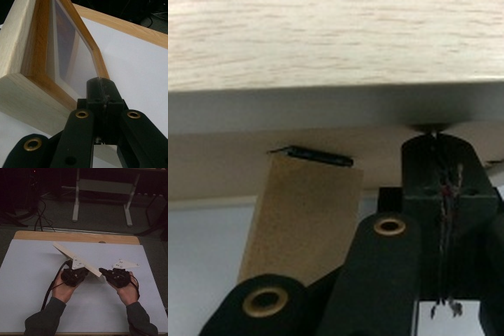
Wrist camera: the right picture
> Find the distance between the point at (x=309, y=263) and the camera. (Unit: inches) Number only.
5.2
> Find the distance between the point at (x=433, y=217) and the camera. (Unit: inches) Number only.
3.1
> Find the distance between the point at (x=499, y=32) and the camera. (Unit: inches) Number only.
2.4
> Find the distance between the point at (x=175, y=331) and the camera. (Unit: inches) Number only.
8.5
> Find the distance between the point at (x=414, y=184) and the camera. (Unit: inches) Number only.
3.3
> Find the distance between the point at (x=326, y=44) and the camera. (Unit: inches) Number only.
2.4
